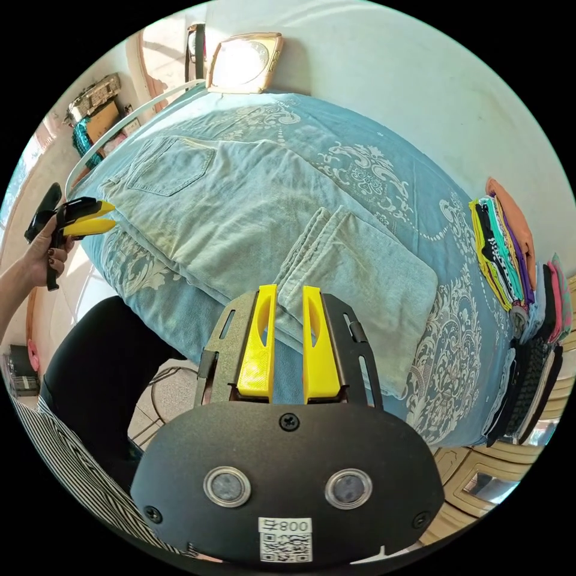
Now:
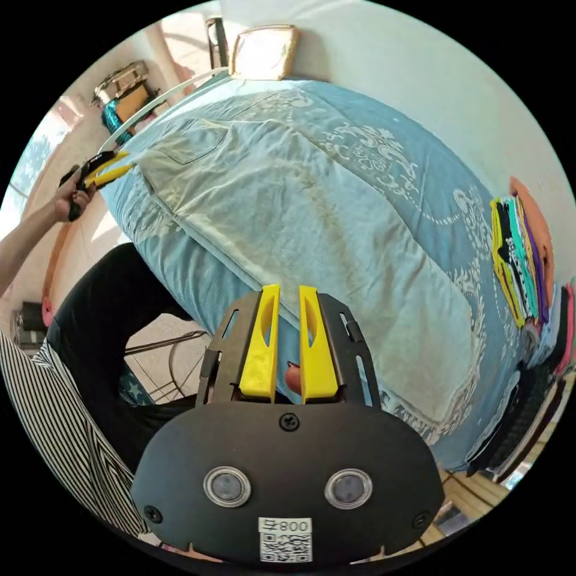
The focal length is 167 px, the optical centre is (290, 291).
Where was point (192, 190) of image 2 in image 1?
[187, 229]
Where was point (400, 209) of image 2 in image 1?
[400, 233]
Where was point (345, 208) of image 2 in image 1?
[359, 241]
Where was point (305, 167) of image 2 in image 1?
[313, 197]
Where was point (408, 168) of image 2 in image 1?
[400, 188]
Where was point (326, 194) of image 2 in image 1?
[337, 226]
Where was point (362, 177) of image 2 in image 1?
[363, 204]
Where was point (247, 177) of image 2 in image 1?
[254, 210]
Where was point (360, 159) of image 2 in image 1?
[359, 183]
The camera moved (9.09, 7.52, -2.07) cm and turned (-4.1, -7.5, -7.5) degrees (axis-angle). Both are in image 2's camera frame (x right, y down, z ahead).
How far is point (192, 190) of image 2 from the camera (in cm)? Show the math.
Same point in image 1: (187, 229)
Lens distortion: too large to triangulate
Depth by eye: about 34.3 cm
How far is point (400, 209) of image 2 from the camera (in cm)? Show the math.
Same point in image 1: (400, 233)
Lens distortion: too large to triangulate
Depth by eye: about 36.1 cm
